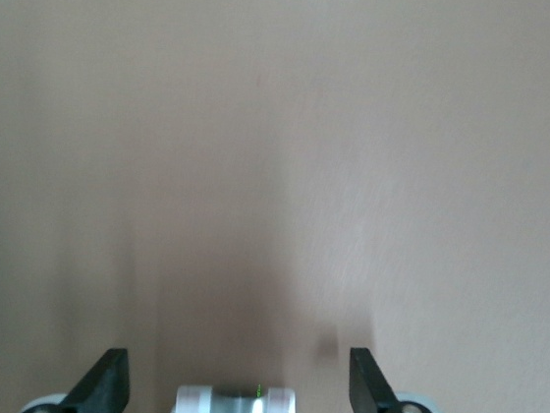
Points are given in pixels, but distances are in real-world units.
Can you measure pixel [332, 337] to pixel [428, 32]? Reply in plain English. Looks like 0.148 meters.
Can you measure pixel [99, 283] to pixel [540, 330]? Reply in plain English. Looks like 0.195 meters.
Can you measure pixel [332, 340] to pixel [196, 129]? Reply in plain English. Looks like 0.113 meters.
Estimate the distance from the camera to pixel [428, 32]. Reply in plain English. Roughly 0.182 meters from the viewpoint.
